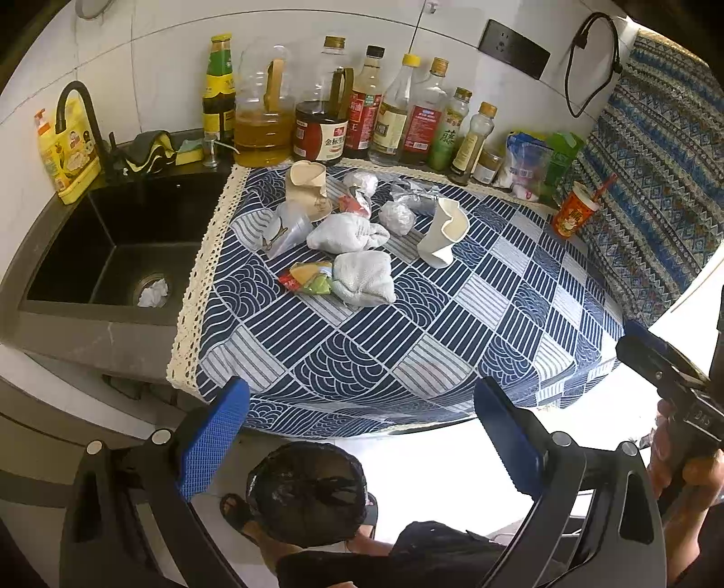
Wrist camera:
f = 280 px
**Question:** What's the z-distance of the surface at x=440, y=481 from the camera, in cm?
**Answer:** 97.0cm

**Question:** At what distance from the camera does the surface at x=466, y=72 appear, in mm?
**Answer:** 409mm

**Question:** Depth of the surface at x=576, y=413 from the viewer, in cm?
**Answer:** 107.5cm

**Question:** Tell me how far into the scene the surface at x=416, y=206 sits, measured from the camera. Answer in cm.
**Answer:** 42.8cm

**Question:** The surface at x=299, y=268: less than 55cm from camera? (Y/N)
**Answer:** Y

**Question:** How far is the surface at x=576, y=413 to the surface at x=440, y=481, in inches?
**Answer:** 32.6in

